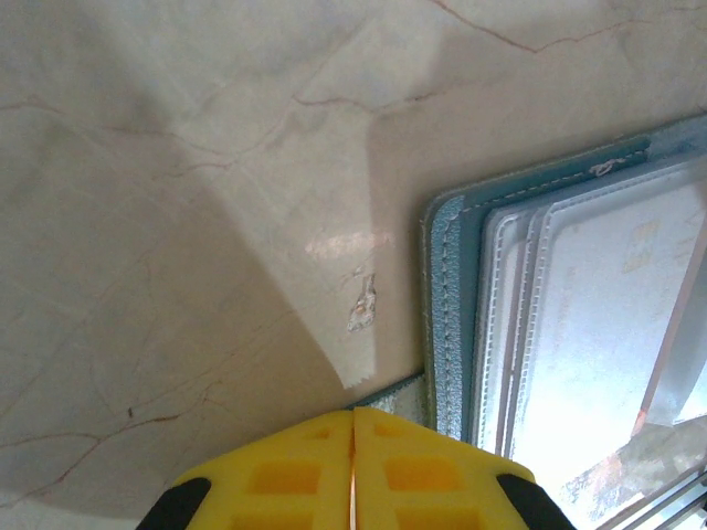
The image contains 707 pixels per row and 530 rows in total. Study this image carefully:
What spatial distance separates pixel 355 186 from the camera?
0.07m

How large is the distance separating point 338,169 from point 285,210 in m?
0.01

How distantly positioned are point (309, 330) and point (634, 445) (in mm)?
171

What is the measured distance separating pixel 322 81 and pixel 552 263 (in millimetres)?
61

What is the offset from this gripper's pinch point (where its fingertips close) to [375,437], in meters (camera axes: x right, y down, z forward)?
(0.004, -0.005, -0.018)

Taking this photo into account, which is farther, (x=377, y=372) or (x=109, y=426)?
(x=377, y=372)

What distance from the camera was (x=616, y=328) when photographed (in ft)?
0.37

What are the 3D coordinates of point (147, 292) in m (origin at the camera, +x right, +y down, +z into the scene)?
(-0.029, 0.004, 0.062)

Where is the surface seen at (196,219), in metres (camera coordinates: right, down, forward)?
(-0.021, -0.007, 0.061)

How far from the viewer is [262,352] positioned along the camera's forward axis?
0.248ft

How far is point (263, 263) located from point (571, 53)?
0.222 ft

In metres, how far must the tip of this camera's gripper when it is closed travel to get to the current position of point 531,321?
0.05

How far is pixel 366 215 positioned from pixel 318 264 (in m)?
0.01

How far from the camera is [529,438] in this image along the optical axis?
114 mm

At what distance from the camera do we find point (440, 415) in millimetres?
97

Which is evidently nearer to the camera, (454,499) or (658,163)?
(454,499)

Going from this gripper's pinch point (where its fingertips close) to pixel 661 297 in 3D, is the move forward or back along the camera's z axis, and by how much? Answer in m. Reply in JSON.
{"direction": "forward", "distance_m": 0.025}

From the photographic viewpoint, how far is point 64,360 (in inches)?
2.41

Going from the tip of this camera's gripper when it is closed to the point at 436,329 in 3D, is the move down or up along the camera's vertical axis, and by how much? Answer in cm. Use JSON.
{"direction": "up", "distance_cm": 2.3}

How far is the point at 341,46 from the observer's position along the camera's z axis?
0.198 ft

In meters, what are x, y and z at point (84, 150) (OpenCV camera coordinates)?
(-0.032, -0.014, 0.052)

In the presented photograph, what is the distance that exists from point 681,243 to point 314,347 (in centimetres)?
10.1

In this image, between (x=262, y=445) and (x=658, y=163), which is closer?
(x=262, y=445)

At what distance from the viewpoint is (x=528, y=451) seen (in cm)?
11.6

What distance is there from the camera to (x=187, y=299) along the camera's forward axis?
66mm
